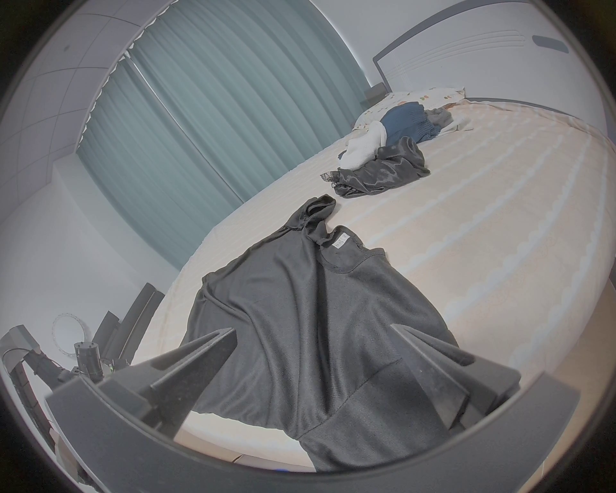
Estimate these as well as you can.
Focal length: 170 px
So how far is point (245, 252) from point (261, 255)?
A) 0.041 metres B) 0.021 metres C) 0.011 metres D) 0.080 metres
D)
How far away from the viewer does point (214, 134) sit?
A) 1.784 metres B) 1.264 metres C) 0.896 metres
B)
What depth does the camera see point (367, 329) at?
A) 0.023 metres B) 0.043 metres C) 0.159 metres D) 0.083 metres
C)
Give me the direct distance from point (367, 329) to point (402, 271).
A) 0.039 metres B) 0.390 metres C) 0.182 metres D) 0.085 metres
D)
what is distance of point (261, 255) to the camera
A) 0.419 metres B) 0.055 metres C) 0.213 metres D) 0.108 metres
A)
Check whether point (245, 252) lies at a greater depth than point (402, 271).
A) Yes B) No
A)
